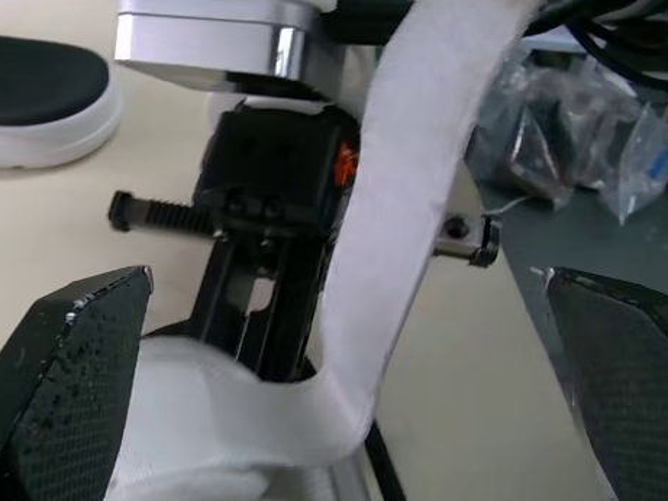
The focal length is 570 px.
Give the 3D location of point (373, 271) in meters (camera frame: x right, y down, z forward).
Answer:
(0.007, 0.004, 0.101)

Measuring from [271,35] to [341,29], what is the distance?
18 mm

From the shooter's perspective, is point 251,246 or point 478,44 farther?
point 251,246

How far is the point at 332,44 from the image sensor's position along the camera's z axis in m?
0.123

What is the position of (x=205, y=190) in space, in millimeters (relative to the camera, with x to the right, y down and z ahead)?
(-34, -16, 149)

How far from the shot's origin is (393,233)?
0.099 metres

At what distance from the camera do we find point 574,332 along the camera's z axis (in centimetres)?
9.6

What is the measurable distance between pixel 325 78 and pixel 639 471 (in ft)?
0.307

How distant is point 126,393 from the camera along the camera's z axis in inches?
3.48

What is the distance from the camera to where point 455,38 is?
9.7 cm

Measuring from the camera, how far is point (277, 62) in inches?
4.27

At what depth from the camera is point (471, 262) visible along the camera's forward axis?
15.6 cm

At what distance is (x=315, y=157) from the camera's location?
5.71 inches

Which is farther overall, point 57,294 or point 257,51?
point 257,51

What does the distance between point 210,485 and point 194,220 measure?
9.1 cm

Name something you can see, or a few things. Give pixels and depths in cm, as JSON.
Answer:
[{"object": "loose white strap", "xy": [410, 186], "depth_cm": 9.8}]

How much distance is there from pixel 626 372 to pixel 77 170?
9.83 inches
